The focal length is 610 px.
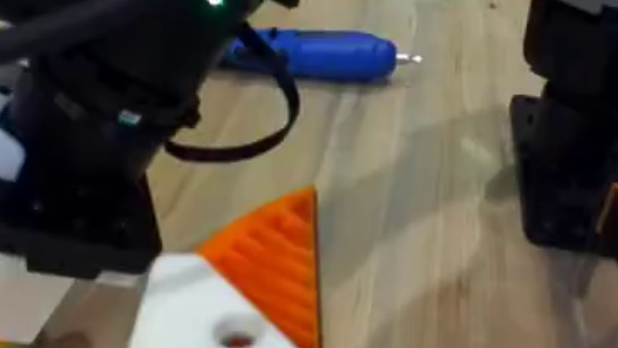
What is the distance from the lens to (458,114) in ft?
1.817

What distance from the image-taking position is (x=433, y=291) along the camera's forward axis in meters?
0.380

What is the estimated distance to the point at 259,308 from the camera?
0.427 ft

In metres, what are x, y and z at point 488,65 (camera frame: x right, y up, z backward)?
(0.188, 0.113, -0.640)

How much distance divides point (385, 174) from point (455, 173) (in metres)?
0.056

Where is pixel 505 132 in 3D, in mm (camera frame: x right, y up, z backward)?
(172, 36, -535)

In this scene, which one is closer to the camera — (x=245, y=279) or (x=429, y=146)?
(x=245, y=279)

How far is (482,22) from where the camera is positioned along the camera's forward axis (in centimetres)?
72.6

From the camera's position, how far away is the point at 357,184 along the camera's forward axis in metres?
0.462

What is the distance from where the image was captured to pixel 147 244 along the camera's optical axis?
0.238 m

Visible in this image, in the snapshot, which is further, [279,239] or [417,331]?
[417,331]

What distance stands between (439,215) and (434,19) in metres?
0.363

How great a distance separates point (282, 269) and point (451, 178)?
0.354m

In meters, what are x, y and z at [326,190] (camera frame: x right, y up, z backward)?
(0.013, -0.012, -0.454)

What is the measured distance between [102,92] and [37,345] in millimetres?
186

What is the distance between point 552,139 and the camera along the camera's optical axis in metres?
0.446

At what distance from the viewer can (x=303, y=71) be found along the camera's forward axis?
22.65 inches

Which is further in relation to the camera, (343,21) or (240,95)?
(343,21)

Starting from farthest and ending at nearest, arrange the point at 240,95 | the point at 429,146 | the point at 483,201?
the point at 240,95, the point at 429,146, the point at 483,201

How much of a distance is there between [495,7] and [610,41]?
413mm

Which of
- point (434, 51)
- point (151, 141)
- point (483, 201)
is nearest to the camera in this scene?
point (151, 141)

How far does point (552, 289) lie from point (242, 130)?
26.8 cm

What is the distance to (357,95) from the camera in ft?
1.875
